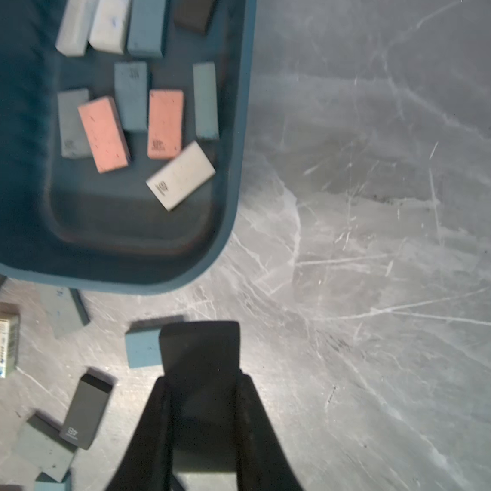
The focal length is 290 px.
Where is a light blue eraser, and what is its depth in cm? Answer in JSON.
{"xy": [144, 45], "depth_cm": 21.0}
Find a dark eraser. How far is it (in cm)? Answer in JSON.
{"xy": [93, 391], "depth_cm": 21.6}
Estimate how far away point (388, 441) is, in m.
0.207
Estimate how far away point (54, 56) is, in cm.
22.3
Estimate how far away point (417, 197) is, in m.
0.206
